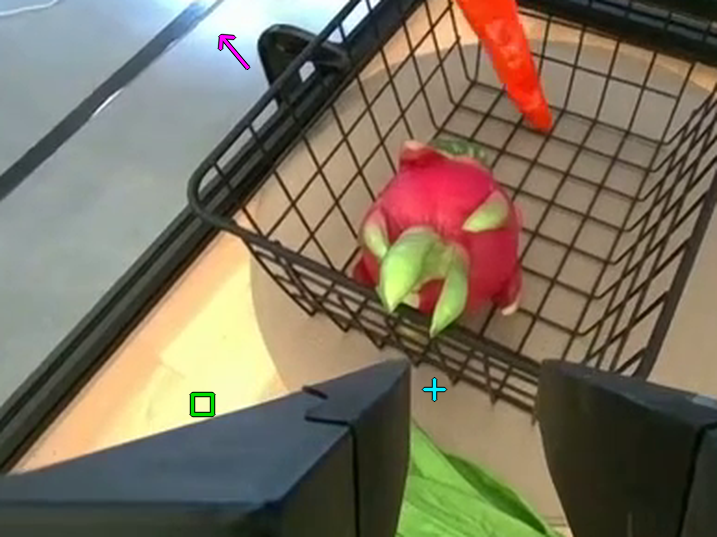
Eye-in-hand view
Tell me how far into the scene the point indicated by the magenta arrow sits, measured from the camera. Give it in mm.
roughly 1915 mm
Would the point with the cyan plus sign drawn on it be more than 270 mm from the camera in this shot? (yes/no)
yes
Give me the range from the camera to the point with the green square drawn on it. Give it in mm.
roughly 374 mm
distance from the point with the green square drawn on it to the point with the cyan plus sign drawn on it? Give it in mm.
roughly 141 mm
